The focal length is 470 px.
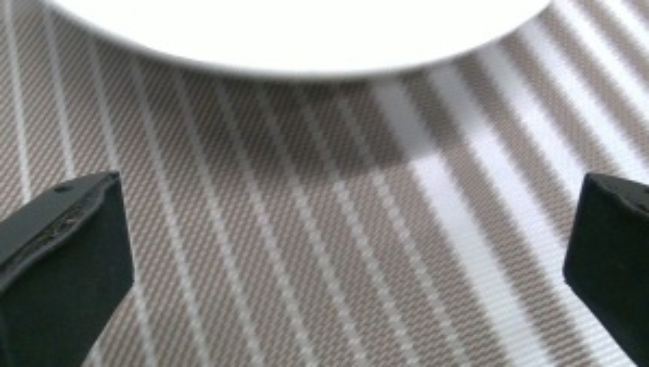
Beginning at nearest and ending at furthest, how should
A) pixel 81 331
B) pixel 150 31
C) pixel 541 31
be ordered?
pixel 81 331 → pixel 150 31 → pixel 541 31

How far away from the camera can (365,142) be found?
155 millimetres

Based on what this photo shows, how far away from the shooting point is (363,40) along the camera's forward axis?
0.464 ft

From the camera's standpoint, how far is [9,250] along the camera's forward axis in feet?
0.204

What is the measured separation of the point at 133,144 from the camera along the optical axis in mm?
148

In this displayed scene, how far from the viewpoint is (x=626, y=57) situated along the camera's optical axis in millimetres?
185

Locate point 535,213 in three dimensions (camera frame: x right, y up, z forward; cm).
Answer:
(6.6, -1.0, 14.7)

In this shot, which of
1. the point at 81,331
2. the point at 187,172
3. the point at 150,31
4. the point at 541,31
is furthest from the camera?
the point at 541,31

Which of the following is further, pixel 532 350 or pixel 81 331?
pixel 532 350

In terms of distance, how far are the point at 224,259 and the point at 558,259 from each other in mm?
98

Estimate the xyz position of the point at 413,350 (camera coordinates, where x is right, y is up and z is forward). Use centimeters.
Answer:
(2.4, -4.4, 12.4)

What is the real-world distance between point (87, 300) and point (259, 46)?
0.083 m

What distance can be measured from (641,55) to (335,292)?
0.157m

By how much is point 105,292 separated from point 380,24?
117 mm

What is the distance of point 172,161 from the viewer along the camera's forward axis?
0.478 feet

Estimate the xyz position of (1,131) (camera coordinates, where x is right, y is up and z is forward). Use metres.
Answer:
(-0.101, 0.016, 0.146)

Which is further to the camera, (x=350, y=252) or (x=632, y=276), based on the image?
(x=350, y=252)

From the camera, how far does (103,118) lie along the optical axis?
0.497 feet

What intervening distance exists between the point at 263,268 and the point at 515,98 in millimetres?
108

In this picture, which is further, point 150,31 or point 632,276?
point 150,31

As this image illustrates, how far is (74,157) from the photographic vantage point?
5.65 inches

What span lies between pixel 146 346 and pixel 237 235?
0.124 ft

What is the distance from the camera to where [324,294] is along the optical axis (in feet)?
0.424
